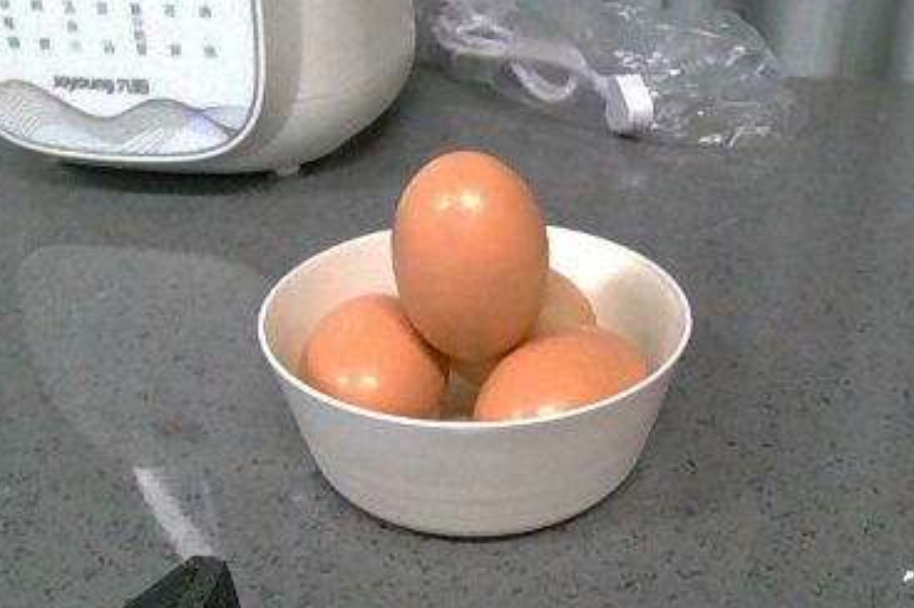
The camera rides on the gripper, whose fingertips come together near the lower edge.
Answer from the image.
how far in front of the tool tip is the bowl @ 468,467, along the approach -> 4.7 in.
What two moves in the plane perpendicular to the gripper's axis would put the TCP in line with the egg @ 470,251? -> 1.0 in left and 1.2 in down.
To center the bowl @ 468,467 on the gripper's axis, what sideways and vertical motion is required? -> 1.0 in left and 2.8 in down.
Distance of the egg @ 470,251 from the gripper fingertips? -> 6.4 in.
